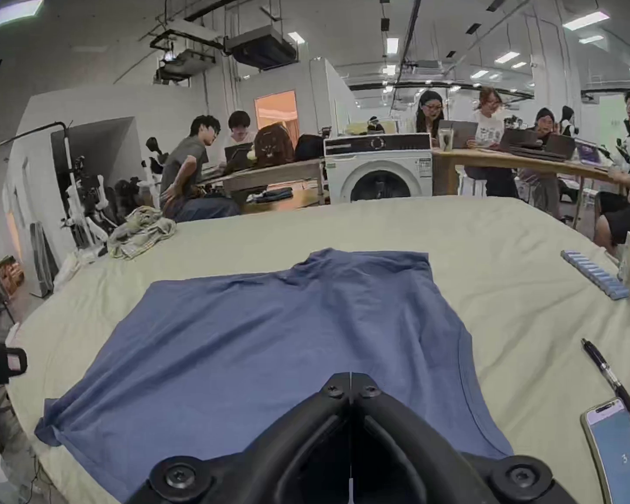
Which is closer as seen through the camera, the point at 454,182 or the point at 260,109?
the point at 454,182

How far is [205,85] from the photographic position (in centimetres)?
503.1

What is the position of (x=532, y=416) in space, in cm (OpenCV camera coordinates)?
(21.2, 16.5, 14.1)

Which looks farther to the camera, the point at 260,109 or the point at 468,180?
the point at 260,109

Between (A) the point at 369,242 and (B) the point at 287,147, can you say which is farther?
(B) the point at 287,147

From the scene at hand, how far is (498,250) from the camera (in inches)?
17.66

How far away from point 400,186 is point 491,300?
109.8cm

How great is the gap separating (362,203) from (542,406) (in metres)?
0.893

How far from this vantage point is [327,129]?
248.7 cm

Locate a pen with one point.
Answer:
[609, 373]

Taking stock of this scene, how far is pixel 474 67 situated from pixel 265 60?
5903 millimetres

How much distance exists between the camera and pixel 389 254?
0.411m

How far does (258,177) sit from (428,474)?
1682mm

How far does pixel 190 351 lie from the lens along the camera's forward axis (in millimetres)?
319

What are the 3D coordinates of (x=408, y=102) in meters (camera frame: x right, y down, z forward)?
(2.614, -4.552, 6.195)

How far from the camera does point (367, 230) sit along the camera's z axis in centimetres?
67.6

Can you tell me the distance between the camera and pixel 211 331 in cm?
35.8

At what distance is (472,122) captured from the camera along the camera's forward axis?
128.0cm
